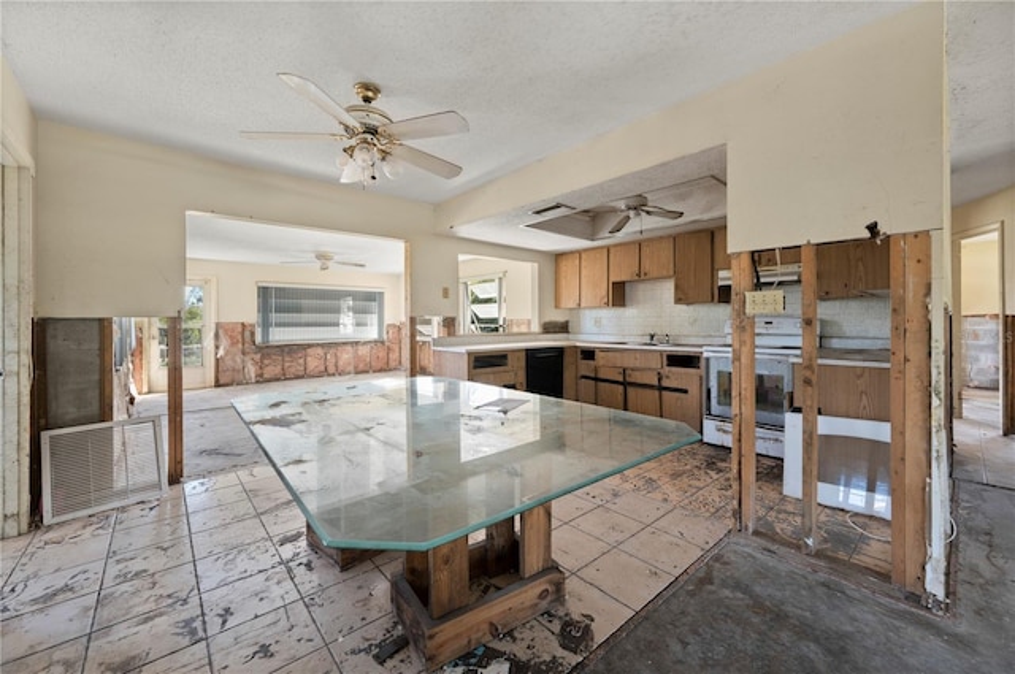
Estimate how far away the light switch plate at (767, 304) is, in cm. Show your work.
Edge pixels: (744, 303), (785, 301)
Actual size ≈ 20.5 cm
Size in the image = √((785 - 744)² + (303 - 301)²) = 41 px
Focal length ≈ 400 px
Distance from the camera = focal length · actual size / size in the image = 400 · 20.5 / 41 = 200.0 cm
